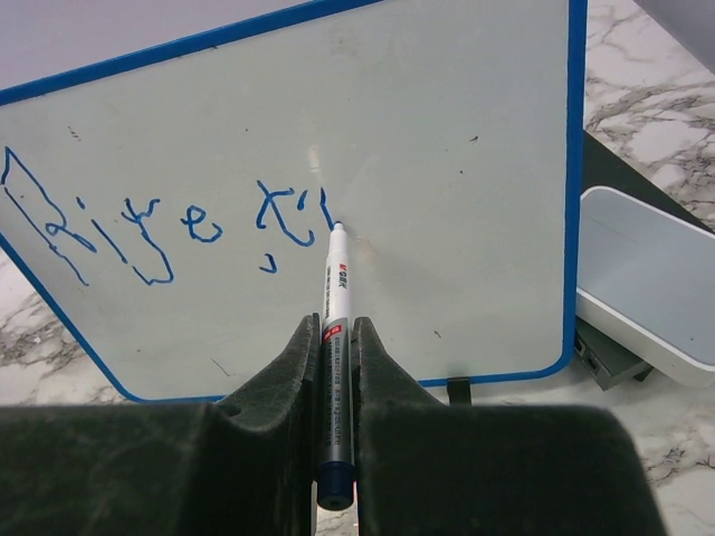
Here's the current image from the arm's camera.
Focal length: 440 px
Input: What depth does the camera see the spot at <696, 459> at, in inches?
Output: approx. 9.1 inches
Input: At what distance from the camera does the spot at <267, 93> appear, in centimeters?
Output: approx. 17.7 centimeters
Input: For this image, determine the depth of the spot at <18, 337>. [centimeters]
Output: approx. 40.9 centimeters
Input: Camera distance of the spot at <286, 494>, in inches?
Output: approx. 2.6 inches
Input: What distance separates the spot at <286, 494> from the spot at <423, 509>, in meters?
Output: approx. 0.043 meters
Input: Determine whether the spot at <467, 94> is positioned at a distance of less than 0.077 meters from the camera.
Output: no
